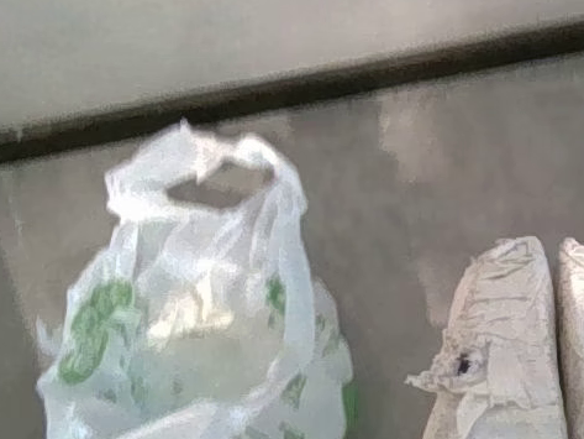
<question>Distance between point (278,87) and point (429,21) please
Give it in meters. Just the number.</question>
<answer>0.151</answer>
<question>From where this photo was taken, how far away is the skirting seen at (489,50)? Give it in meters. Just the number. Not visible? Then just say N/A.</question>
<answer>0.714</answer>
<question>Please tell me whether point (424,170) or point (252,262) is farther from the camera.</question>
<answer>point (424,170)</answer>
